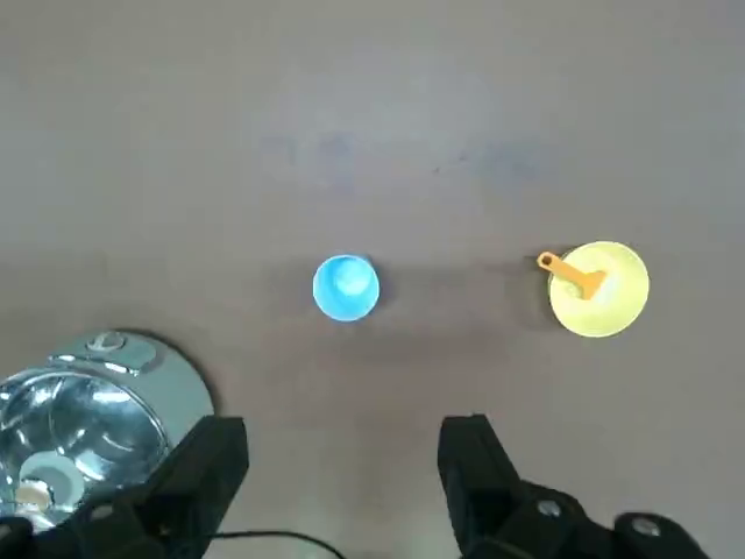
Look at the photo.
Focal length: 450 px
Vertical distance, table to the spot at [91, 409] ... 7.3 cm.
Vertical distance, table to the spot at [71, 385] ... 8.3 cm.
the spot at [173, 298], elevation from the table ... 0.0 cm.
